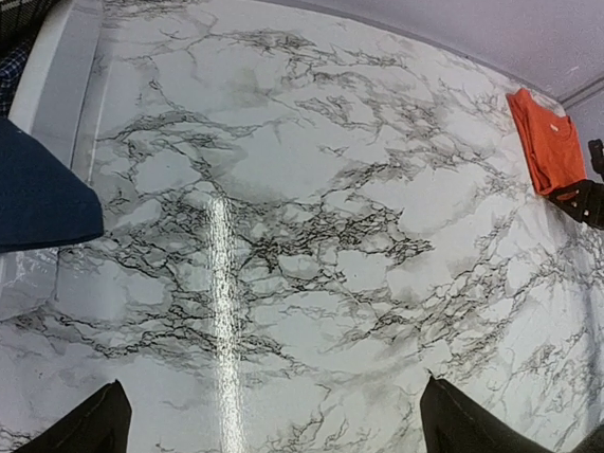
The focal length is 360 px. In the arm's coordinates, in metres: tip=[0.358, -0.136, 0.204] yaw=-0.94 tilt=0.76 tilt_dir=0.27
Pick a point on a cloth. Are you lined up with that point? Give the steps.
Cloth: at (26, 203)
Spot straight below the gripper: (200, 350)
Error right in the image ≈ -0.084 m
Error up in the image ≈ 0.063 m
Image right, in the arm's axes = (cos(yaw), sin(yaw)) = (cos(-0.94), sin(-0.94)) = (0.590, -0.808)
Image up, in the arm's axes = (-sin(yaw), cos(yaw)) = (0.808, 0.590)
Move = error right × image right + error up × image up = -0.084 × (0.590, -0.808) + 0.063 × (0.808, 0.590) = (0.001, 0.105) m
Target = tip + move = (0.358, -0.136) + (0.001, 0.105) = (0.359, -0.031) m
Distance to move = √(0.001² + 0.105²) = 0.105 m
Lined up (within 0.02 m)? 0.105 ≥ 0.02, so no
